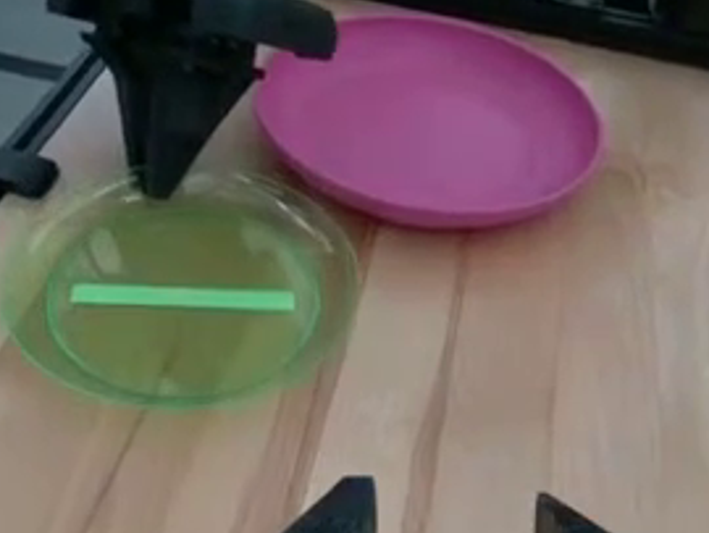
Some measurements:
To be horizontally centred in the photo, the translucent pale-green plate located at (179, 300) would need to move right.
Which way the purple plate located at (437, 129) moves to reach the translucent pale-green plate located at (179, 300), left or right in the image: left.
